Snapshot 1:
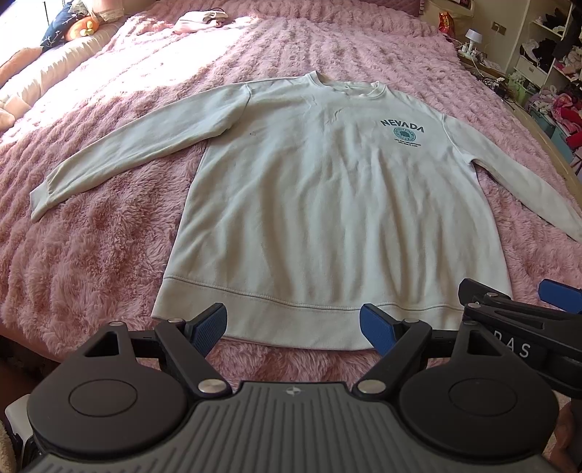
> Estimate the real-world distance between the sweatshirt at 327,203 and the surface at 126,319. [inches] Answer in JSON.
{"result_in": 11.5}
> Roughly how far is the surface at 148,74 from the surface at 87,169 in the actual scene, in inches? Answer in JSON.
{"result_in": 17.5}
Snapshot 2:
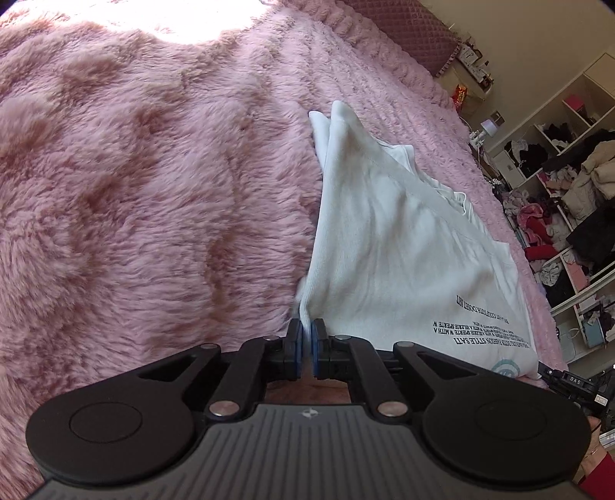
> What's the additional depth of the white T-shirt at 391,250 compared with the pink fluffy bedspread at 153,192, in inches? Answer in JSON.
{"result_in": 3.7}
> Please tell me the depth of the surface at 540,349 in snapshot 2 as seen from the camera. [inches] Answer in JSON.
{"result_in": 17.5}
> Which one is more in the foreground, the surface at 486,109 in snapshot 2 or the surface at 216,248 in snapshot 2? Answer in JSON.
{"result": "surface at 216,248 in snapshot 2"}
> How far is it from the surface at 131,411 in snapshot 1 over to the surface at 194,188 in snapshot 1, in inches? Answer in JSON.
{"result_in": 13.6}
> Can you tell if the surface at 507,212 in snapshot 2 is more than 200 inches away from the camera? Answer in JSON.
{"result": false}
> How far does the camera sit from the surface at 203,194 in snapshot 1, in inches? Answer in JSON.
{"result_in": 13.9}
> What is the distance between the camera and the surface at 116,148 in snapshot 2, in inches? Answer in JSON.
{"result_in": 5.1}
